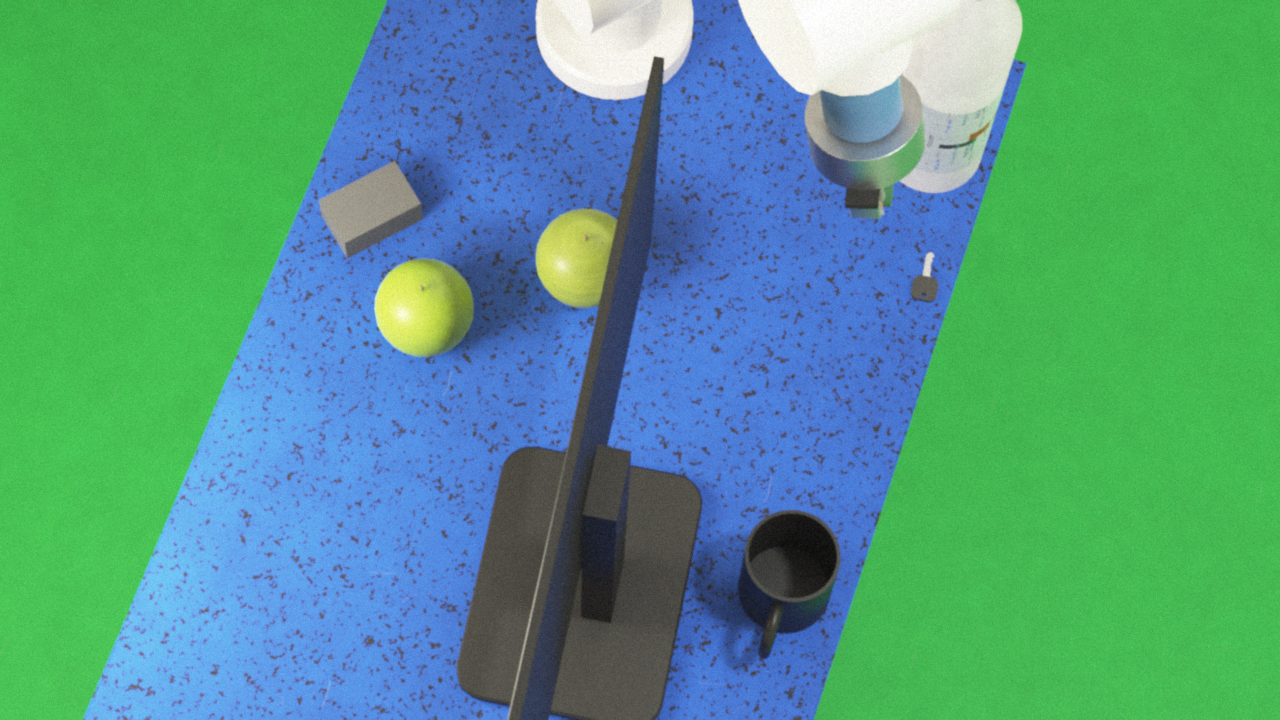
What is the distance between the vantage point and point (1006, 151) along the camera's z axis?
10.387 ft

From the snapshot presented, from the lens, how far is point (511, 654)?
7.465ft

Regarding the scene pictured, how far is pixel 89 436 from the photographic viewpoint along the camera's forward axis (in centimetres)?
301.6

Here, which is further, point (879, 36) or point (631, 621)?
point (631, 621)

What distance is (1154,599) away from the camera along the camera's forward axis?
2980 millimetres

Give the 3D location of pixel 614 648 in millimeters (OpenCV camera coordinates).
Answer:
(-21, 234, 2279)

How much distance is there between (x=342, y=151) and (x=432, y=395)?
0.241m

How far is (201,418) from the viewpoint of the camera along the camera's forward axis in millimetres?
3027

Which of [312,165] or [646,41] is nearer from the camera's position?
[646,41]

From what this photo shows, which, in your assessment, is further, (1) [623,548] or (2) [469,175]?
(2) [469,175]

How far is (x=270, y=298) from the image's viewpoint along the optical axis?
2393mm

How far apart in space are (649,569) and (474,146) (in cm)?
41.5

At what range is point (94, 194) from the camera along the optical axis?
3.119m

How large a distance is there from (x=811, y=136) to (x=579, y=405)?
0.910 feet

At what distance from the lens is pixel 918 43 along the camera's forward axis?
7.341 feet

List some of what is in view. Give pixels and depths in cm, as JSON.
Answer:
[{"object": "block", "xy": [371, 209], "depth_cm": 238.8}, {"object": "mug", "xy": [788, 573], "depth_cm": 231.2}]

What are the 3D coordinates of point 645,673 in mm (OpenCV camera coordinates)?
(4, 254, 2272)

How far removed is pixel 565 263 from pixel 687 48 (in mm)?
259
